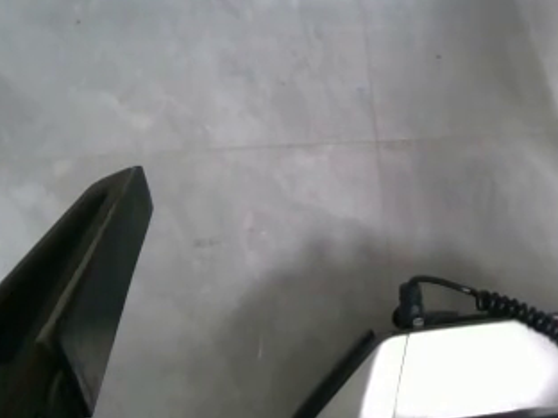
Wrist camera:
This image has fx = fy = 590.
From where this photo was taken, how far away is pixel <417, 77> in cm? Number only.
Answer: 86.3
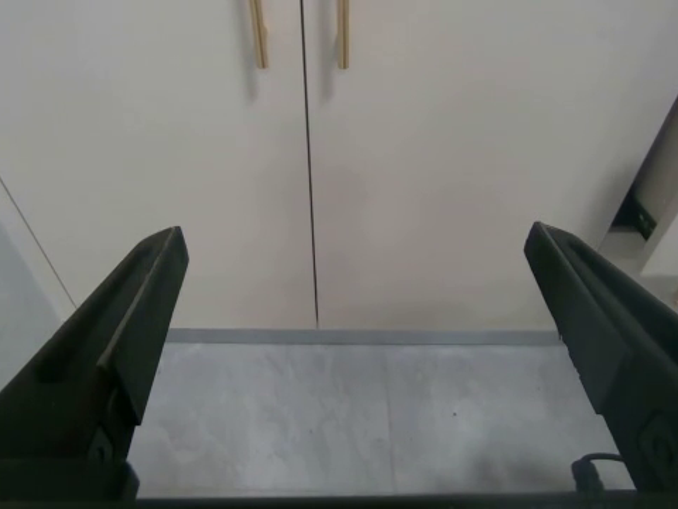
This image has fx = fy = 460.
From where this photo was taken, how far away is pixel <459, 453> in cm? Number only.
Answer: 71.6
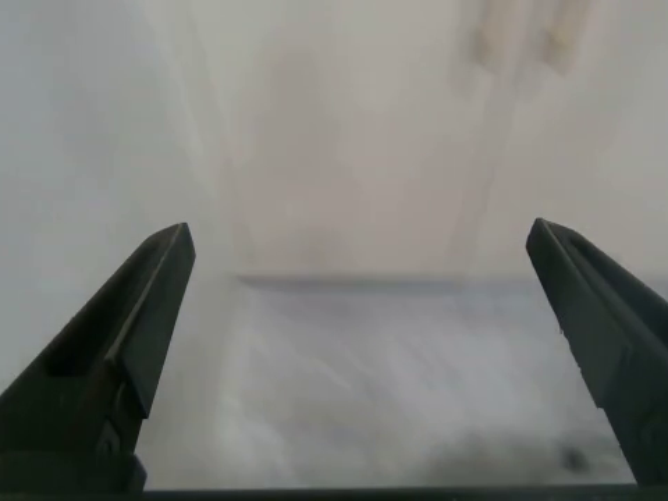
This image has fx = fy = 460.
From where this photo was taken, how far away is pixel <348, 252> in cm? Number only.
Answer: 83.0
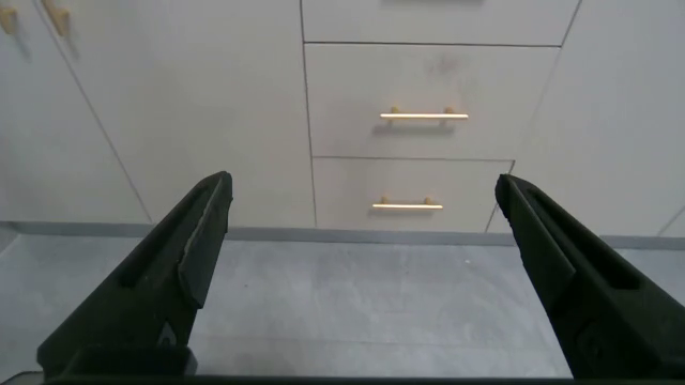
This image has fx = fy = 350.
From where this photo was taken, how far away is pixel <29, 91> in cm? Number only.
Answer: 61.2
